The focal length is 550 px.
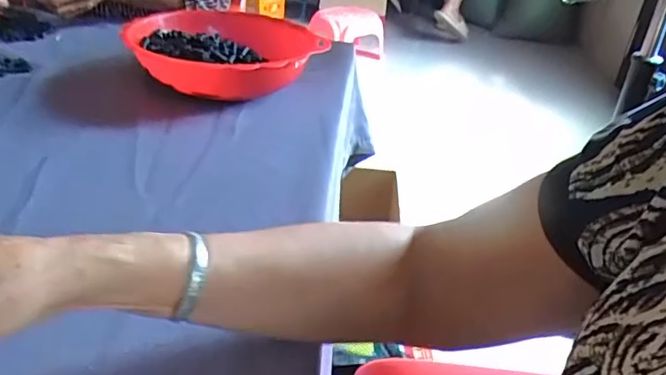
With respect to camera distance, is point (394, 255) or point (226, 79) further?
point (226, 79)

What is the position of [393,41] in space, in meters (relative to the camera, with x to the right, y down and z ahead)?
(0.317, -0.756, 2.849)

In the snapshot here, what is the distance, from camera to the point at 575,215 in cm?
26.2

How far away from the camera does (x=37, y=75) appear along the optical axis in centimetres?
74.0

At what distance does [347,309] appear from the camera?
1.148ft

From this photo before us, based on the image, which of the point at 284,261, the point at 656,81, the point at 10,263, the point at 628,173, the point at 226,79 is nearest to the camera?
the point at 628,173

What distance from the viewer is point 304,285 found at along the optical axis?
339 mm

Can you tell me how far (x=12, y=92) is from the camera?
700 mm

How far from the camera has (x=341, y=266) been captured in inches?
13.62

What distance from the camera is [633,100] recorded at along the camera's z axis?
1058mm

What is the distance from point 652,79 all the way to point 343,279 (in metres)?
0.947

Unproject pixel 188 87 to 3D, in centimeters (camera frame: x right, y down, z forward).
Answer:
(-17.0, -11.9, 67.1)

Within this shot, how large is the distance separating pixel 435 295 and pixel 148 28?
58.3cm

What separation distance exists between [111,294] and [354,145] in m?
0.782

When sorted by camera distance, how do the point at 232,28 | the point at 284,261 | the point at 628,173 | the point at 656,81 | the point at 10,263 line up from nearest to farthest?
1. the point at 628,173
2. the point at 10,263
3. the point at 284,261
4. the point at 232,28
5. the point at 656,81

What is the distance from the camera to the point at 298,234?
357 mm

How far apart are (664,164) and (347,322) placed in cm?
20.8

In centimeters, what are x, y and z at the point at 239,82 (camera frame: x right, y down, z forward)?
(-10.9, -12.4, 66.1)

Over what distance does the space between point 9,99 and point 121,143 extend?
0.187 metres

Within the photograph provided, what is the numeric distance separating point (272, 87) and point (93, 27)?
1.301 ft

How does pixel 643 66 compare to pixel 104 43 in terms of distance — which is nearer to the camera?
pixel 104 43

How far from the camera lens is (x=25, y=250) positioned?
28.2cm

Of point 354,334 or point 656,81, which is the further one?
point 656,81
